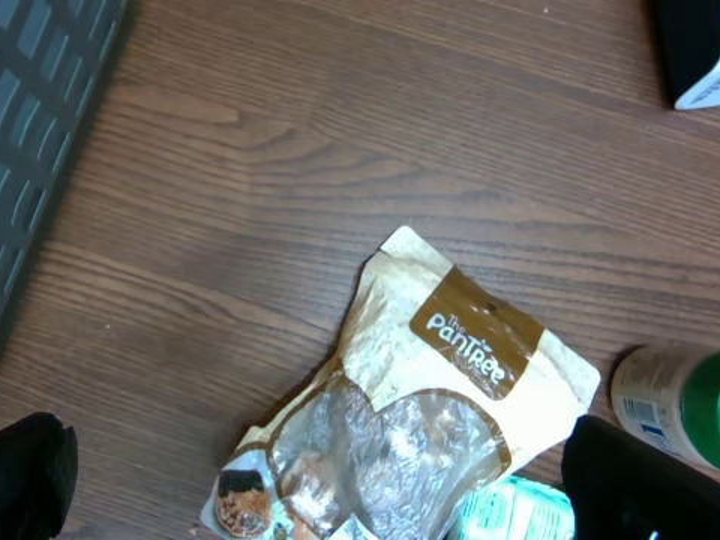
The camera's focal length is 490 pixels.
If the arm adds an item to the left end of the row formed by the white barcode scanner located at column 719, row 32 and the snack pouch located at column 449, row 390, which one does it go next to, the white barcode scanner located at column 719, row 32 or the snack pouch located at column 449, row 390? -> the snack pouch
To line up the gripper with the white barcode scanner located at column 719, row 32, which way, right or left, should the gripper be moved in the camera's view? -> right
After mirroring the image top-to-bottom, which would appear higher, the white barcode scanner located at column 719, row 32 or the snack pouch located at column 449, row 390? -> the snack pouch
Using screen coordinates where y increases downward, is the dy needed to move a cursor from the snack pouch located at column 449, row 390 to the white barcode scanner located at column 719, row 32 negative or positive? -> negative
